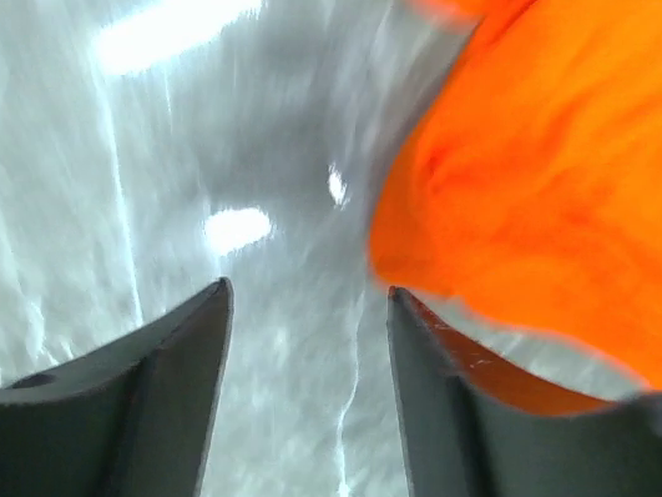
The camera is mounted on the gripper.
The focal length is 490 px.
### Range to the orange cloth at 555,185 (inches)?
The camera is 8.5 inches from the orange cloth at 555,185.

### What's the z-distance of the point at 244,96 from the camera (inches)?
7.9 inches, roughly.

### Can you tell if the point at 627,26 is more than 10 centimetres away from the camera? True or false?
true

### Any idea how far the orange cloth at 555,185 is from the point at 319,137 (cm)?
About 10.6 centimetres.

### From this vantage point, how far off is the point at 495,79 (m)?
About 0.177 metres from the camera.

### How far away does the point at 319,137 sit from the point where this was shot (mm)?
Looks like 212 millimetres.

